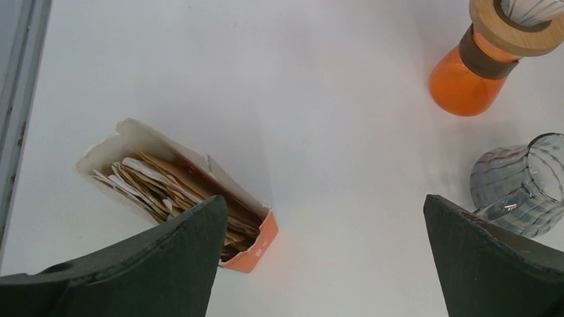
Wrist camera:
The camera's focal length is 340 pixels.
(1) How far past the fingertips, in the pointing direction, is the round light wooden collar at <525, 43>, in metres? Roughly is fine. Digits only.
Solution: 0.20
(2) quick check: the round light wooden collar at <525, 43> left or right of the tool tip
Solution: right
